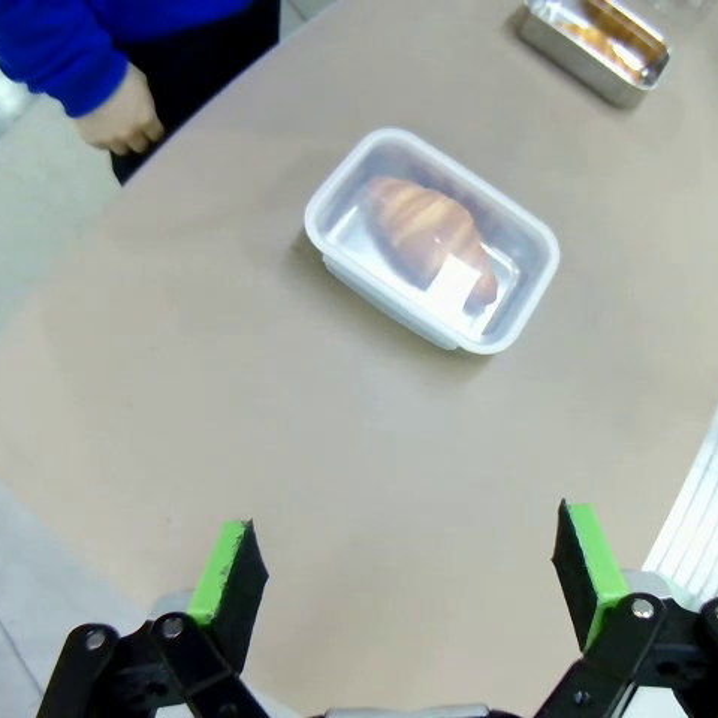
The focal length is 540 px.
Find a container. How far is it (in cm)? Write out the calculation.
Position in the image: (412, 231)
Endpoints: (330, 175), (532, 313)
Size in the image = sqrt((532 - 330)**2 + (313 - 175)**2) = 245 px
Real size ~ 19.8 cm
Depth = focal length * real size / size in the image = 540 * 19.8 / 245 = 43.6 cm
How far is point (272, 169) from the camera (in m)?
0.47
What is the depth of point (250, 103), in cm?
47.9
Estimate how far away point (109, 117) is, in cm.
45.2
